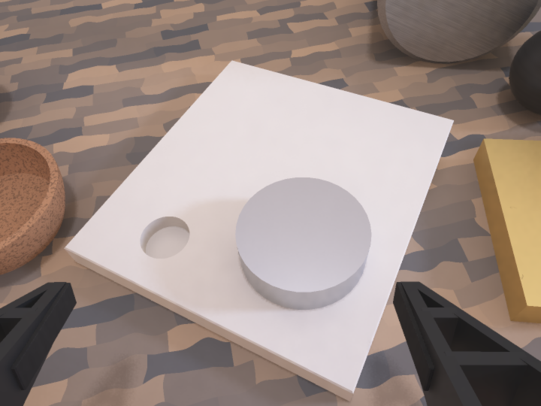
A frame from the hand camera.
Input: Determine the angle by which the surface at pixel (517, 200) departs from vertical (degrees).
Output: 90 degrees.
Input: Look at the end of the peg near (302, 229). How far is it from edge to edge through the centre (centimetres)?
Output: 4.5cm.
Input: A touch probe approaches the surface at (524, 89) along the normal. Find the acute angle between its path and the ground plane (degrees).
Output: 6 degrees.
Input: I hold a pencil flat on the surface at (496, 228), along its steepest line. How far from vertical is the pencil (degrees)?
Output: 0 degrees.
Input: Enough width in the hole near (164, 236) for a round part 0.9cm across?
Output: Yes.
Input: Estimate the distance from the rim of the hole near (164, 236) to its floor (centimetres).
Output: 0.7cm.
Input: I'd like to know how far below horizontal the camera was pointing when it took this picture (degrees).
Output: 54 degrees.
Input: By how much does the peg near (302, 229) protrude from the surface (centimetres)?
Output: 1.4cm.
